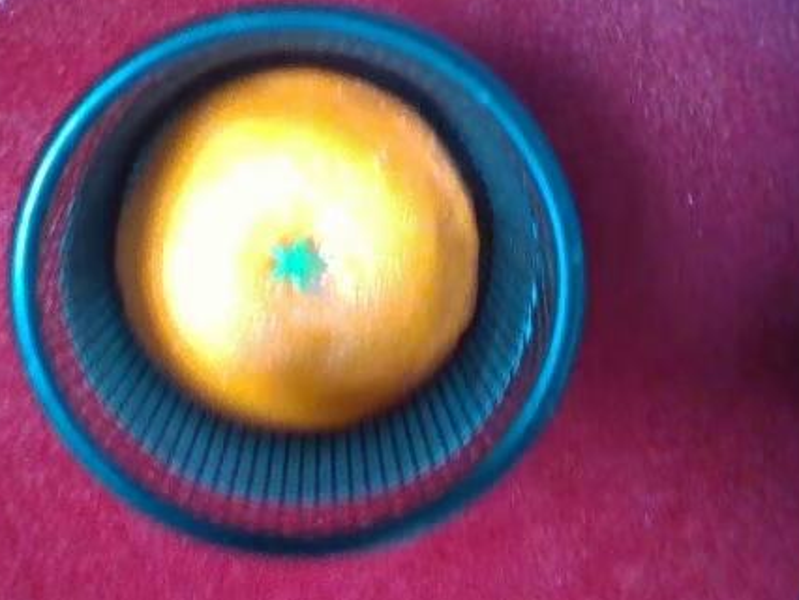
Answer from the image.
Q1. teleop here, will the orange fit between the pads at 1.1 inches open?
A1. No

